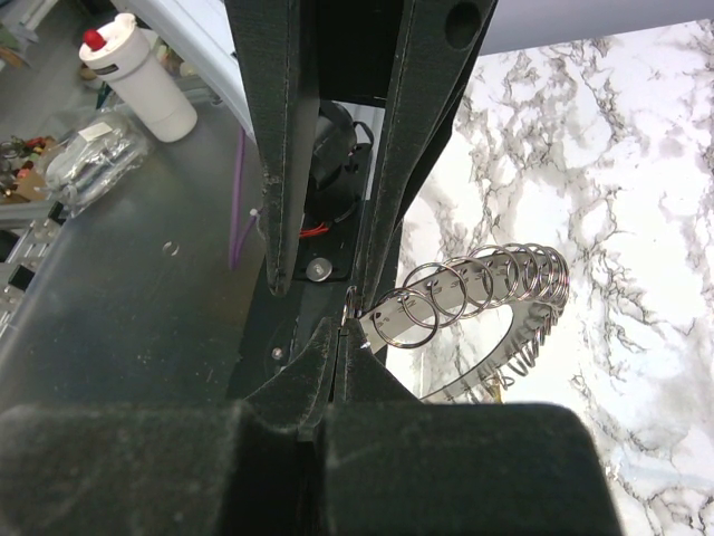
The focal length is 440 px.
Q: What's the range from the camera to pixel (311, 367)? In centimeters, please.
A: 9.9 centimeters
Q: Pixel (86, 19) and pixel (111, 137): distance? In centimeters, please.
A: 221.0 centimeters
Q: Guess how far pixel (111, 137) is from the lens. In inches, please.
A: 26.0 inches
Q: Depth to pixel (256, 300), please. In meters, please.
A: 0.494 meters
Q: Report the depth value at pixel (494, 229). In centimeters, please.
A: 45.5 centimeters
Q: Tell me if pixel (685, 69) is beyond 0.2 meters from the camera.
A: yes
